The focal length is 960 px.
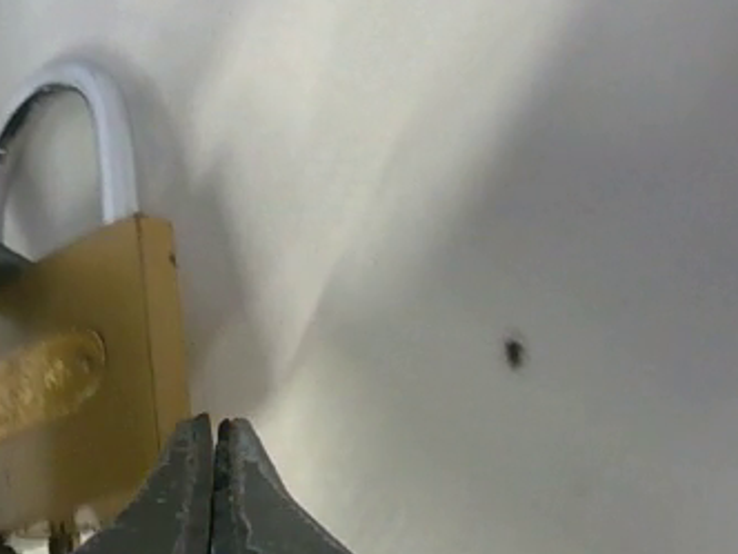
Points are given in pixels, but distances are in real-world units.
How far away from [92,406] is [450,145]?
0.08 meters

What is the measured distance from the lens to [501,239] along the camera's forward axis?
166 millimetres

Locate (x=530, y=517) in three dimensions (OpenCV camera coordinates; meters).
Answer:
(0.026, 0.040, 0.163)

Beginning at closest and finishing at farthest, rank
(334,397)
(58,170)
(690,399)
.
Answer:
(690,399)
(334,397)
(58,170)

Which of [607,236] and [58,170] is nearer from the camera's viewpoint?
[607,236]

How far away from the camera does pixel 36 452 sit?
0.557ft

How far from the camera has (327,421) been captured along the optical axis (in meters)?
0.18

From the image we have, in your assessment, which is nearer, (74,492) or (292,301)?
(74,492)

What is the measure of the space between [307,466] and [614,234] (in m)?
0.07

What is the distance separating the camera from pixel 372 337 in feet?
0.58

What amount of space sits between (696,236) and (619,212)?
1.2 centimetres

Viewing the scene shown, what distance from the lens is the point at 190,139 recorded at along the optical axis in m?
0.20

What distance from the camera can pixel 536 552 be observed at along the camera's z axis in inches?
6.38

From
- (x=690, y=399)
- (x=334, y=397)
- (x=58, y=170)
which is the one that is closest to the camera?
(x=690, y=399)

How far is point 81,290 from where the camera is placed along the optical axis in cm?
17.2

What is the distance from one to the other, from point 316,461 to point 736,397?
0.238 ft

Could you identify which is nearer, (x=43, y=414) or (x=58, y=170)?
(x=43, y=414)

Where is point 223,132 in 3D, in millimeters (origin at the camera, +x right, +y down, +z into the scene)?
(-29, -29, 191)

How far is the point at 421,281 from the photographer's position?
0.17m

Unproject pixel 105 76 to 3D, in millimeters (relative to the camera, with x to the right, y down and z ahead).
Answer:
(-56, -43, 201)

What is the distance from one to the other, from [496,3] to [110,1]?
0.09m

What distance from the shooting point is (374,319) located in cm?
17.6

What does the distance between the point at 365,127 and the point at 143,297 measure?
0.165ft
